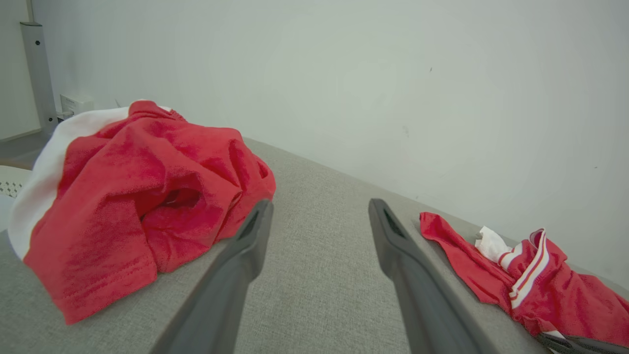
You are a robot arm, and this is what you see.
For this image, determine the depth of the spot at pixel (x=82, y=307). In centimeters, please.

13.4

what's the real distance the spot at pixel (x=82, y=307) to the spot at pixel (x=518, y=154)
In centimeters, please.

83.6

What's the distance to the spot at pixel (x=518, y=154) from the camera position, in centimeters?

61.0

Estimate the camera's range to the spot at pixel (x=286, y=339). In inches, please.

6.6

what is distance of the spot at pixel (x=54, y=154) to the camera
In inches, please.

6.1

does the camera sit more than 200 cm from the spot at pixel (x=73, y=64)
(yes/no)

No

